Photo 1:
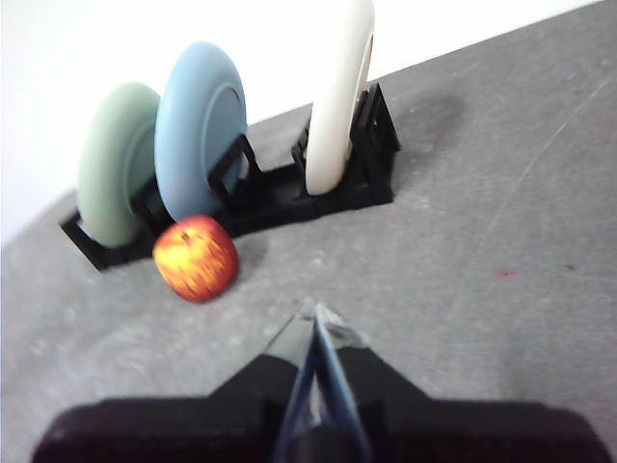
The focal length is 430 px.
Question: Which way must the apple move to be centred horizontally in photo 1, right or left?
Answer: right

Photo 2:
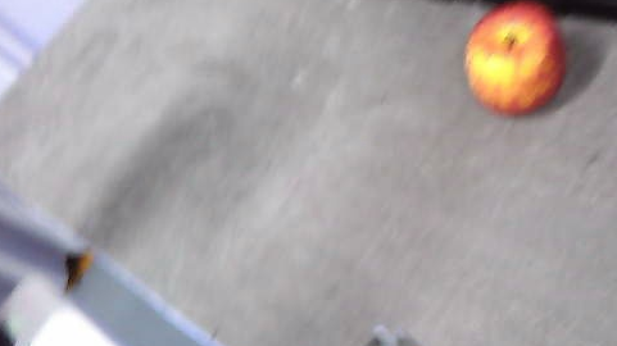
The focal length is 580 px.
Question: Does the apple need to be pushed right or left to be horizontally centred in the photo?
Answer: left

